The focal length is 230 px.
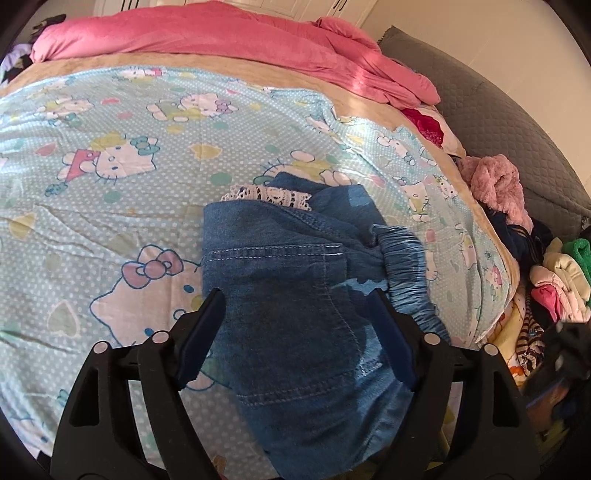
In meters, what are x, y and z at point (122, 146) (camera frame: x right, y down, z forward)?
(-0.187, -0.097, 0.180)

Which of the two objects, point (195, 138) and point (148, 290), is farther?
point (195, 138)

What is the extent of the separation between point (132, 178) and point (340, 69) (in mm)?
872

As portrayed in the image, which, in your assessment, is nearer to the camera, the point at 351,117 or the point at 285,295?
the point at 285,295

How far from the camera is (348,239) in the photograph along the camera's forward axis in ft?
0.51

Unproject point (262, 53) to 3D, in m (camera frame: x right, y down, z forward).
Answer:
(-0.099, -0.548, 0.517)

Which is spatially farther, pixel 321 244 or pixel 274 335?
pixel 321 244

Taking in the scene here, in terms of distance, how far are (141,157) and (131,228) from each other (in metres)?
0.09

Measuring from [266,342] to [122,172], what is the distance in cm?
19.7

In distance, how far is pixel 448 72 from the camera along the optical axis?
96.9 cm

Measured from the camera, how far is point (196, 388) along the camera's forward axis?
0.341 feet

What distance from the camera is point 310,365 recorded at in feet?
0.35

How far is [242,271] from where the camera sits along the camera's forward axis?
0.440 feet

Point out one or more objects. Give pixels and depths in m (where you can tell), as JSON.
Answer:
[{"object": "grey quilted cushion", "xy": [499, 122]}, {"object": "pink blanket", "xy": [222, 37]}, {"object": "cartoon-print bedsheet", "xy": [111, 155], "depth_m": 0.168}, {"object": "elastic waistband", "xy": [406, 266], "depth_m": 0.141}]

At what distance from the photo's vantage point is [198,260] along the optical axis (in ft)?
0.51

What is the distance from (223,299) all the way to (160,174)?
152 millimetres

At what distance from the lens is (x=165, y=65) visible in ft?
1.05

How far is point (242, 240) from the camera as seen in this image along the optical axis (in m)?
0.14
